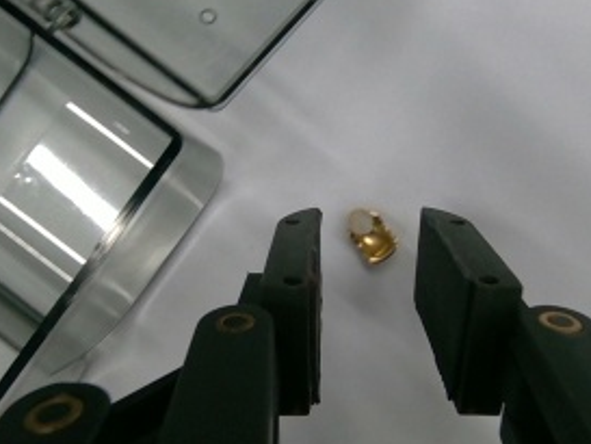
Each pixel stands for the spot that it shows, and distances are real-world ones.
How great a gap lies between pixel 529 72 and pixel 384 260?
0.06m

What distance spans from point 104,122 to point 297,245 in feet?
0.23

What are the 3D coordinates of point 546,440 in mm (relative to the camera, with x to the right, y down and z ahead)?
(34, 30, 60)

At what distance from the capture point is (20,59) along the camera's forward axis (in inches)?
5.06

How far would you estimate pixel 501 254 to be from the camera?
12.0cm

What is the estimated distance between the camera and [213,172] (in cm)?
12.6

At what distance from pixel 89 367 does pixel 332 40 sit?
0.11m

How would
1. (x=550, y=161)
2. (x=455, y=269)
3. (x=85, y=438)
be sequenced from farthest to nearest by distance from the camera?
1. (x=550, y=161)
2. (x=455, y=269)
3. (x=85, y=438)

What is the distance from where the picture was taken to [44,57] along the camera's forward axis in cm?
12.8

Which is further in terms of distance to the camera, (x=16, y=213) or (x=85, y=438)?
(x=16, y=213)

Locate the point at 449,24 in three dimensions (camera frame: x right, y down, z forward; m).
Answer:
(0.040, -0.051, 0.119)

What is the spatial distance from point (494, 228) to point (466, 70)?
42 mm

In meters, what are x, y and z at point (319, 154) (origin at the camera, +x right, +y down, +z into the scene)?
(0.007, -0.018, 0.123)

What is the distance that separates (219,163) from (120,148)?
27 mm

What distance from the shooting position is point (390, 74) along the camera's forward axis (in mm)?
121

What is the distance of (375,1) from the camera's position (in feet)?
0.40

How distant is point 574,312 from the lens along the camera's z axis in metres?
0.07

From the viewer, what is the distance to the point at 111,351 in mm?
130

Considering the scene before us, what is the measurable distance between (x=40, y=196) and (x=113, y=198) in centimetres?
2.0

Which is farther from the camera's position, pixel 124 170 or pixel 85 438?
pixel 124 170

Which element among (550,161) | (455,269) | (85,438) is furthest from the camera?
(550,161)

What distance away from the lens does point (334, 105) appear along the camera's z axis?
0.402 ft

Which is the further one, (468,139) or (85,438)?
(468,139)
